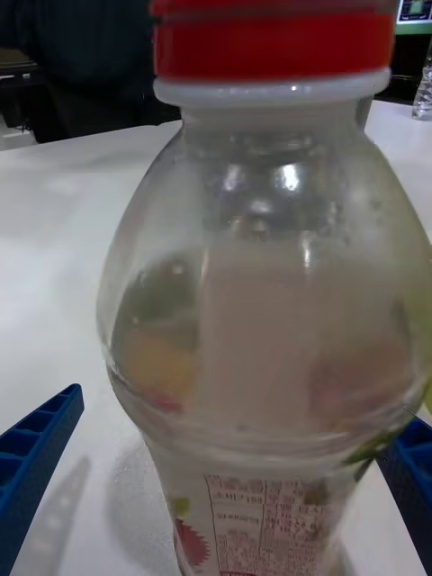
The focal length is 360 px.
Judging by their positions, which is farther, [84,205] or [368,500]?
[84,205]

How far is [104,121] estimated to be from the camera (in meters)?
0.960

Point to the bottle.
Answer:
[270, 342]

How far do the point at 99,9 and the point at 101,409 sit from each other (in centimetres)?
92.2

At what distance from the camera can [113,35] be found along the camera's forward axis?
812 mm

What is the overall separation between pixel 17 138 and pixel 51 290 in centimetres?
243.0

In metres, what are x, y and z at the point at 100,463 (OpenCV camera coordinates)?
(-0.063, 0.097, 0.197)

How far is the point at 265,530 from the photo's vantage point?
0.251 feet

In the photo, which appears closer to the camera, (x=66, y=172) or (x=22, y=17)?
(x=66, y=172)

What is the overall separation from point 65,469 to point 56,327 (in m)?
0.129

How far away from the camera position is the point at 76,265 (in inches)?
14.52

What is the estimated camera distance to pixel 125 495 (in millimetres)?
183

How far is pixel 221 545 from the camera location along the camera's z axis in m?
0.086

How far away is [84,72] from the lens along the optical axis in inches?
33.53

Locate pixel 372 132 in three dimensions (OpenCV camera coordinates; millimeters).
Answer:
(318, -315, 698)

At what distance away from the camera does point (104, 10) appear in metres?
0.788

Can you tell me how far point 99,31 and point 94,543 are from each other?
98.5 cm

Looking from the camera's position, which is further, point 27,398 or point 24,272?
point 24,272
